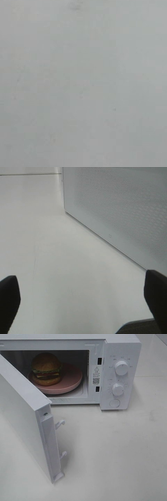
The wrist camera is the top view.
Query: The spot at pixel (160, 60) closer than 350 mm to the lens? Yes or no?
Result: No.
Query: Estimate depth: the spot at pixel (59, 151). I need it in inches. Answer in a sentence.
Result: The distance from the camera to the spot at pixel (59, 151) is 15.2 in.
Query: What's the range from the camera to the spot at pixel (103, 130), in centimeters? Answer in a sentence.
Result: From where the picture was taken, the spot at pixel (103, 130) is about 39.7 cm away.
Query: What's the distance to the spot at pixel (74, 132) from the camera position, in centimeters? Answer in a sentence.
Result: Seen from the camera, the spot at pixel (74, 132) lies at a depth of 39.6 cm.
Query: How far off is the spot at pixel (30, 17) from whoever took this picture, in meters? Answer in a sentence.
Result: The z-distance from the camera to the spot at pixel (30, 17) is 0.488 m.
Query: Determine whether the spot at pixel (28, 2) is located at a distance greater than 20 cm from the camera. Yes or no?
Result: Yes.
